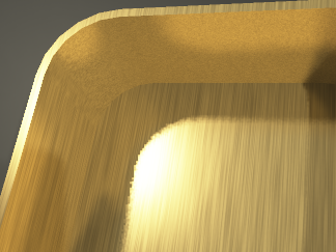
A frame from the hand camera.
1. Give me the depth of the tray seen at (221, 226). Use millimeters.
138 millimeters
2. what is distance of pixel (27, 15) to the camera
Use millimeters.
202 millimeters
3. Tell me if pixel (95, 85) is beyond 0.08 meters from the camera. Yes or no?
yes
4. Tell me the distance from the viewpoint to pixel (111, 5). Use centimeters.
19.2 centimeters
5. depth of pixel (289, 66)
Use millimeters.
144 millimeters
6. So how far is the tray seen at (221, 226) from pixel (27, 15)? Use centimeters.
12.8 centimeters
